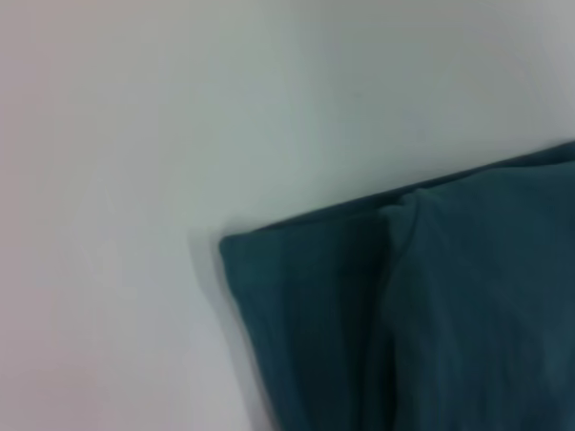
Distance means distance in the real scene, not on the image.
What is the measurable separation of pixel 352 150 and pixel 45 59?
122 millimetres

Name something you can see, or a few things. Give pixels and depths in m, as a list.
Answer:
- shirt [433, 315]: 0.207 m

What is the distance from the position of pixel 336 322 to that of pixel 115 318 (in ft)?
0.255

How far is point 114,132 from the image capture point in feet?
0.696

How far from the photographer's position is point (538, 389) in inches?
8.58

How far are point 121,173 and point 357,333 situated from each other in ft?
0.339

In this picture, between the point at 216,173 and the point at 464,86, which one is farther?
the point at 464,86

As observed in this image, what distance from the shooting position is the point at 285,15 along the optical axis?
0.249 meters

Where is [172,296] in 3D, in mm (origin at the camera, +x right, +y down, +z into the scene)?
(-40, 28, 202)

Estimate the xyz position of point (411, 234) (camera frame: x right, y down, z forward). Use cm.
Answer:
(4.5, 0.7, 21.1)

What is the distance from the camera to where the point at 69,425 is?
182 millimetres

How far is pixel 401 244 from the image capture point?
8.24 inches

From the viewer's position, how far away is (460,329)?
0.210 meters

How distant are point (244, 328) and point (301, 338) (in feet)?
0.068

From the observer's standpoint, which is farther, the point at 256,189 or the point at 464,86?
the point at 464,86

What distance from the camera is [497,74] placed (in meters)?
0.275

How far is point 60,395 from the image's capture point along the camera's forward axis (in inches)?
7.22

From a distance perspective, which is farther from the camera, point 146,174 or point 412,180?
point 412,180
